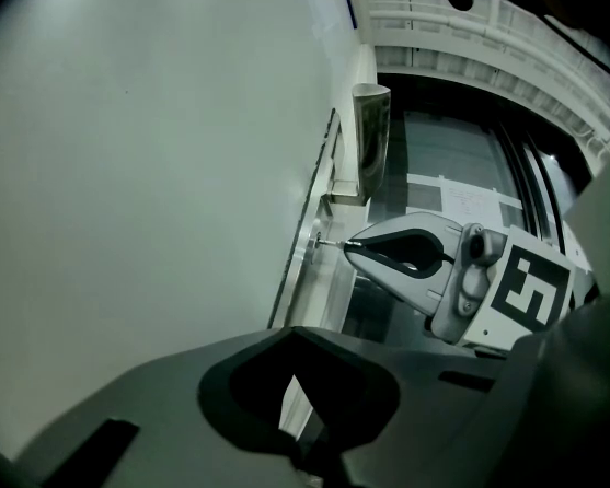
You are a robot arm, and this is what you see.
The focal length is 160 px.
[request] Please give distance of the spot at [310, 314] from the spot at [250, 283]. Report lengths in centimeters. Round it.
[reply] 13 centimeters.
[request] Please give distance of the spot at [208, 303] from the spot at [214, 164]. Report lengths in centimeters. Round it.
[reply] 7 centimeters.
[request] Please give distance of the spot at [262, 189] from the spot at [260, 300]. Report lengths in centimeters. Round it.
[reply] 8 centimeters.
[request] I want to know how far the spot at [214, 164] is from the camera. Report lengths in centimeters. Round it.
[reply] 7 centimeters.
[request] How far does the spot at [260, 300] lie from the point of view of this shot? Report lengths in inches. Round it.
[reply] 5 inches.
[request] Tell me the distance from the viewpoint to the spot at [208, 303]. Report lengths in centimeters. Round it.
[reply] 8 centimeters.
